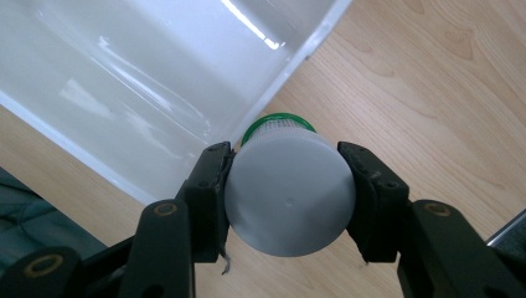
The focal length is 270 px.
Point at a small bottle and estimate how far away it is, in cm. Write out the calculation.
Pixel: (290, 191)
Edge pixels: (242, 147), (334, 239)
Span in pixels = sqrt((334 - 242)^2 + (239 - 147)^2) = 130 px
Real span ≈ 4.2 cm
Depth = focal length * real span / span in pixels = 270 * 4.2 / 130 = 8.7 cm
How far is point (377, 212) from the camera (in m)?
0.07
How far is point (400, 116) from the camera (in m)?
0.27
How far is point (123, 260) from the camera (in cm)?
6.7
